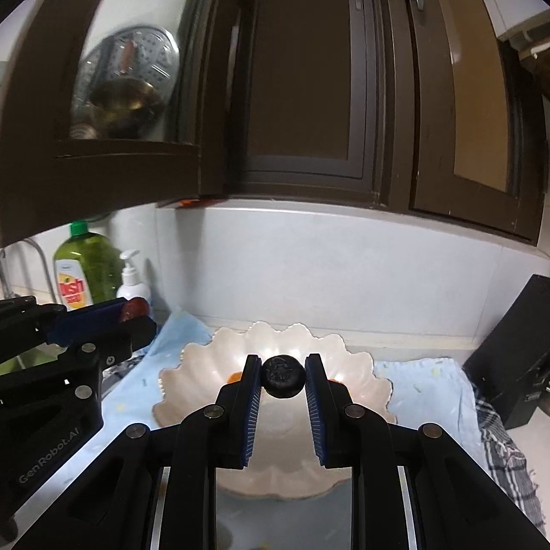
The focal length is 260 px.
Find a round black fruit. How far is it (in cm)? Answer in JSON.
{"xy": [282, 375], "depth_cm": 11.2}
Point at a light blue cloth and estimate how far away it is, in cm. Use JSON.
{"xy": [427, 389], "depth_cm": 34.7}
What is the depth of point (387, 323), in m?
0.412
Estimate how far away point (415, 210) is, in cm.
39.2
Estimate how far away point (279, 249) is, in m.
0.378
